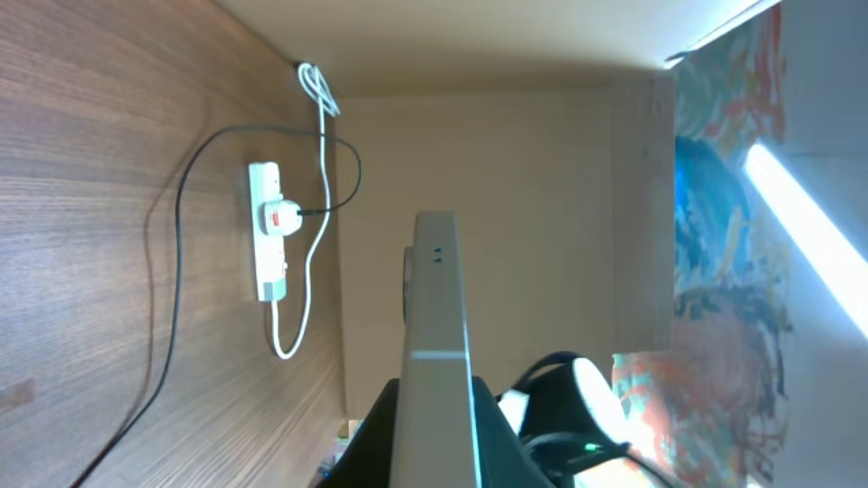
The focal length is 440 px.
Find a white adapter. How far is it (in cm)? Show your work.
Location: (275, 217)
Edges: (272, 163), (281, 298)
Apparent size = √((281 − 272)² + (298 − 163)²) = 135 px
Actual size ≈ 20.3 cm
Distance = focal length × actual size ÷ apparent size = 440 × 20.3 ÷ 135 = 66.2 cm
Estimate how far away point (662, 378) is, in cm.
249.2
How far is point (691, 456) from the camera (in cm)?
252.6
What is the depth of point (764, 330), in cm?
241.4
